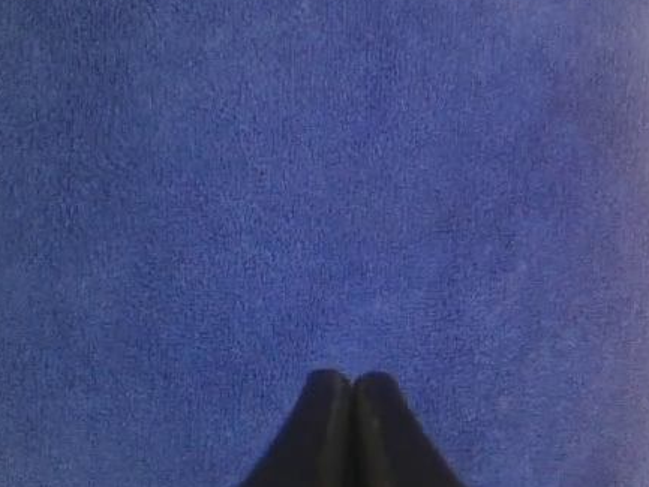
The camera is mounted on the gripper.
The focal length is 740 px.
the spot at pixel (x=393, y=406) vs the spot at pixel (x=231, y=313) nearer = The spot at pixel (x=393, y=406).
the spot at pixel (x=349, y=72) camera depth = 17.4 centimetres.
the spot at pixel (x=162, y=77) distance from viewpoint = 17.8 centimetres.
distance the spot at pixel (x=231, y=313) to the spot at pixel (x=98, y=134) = 5.4 centimetres.
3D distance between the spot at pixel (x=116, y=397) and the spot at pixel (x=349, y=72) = 9.9 centimetres.
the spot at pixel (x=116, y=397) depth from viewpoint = 18.9 centimetres.
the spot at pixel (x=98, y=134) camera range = 18.1 centimetres.
